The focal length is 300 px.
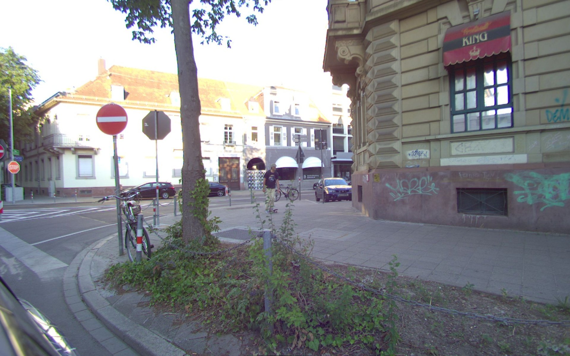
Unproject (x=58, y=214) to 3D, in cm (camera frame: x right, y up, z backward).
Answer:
(-1081, -178, -1444)

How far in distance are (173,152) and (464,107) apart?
2798 cm

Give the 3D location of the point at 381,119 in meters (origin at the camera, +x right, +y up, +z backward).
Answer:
(2.57, 1.42, -7.51)

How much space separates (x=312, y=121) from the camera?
3806cm

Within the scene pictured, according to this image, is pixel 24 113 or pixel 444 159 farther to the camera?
pixel 24 113

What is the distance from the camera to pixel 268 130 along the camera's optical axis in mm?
35355

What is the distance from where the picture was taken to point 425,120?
23.0ft

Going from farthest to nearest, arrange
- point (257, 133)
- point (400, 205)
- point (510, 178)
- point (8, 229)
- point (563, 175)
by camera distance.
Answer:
point (257, 133) > point (8, 229) > point (400, 205) > point (510, 178) > point (563, 175)

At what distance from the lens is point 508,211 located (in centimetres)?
603

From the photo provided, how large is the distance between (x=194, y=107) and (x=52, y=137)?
30.5 meters

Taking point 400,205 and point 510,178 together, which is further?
point 400,205

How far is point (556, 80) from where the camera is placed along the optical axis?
5559 millimetres

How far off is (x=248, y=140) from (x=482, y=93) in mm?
28929

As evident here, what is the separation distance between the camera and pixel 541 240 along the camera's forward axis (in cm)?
509

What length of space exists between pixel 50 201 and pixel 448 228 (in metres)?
28.3

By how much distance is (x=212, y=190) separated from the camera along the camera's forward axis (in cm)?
486

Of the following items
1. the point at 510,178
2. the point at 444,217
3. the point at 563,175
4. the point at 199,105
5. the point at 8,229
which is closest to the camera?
the point at 199,105

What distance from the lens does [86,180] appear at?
2659 cm

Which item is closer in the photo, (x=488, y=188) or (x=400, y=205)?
(x=488, y=188)

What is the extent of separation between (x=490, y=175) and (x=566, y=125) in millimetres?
1454

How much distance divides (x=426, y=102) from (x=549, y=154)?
252 centimetres

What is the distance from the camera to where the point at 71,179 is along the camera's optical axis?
26103mm

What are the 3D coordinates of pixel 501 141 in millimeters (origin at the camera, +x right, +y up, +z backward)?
(4525, 700, -6053)
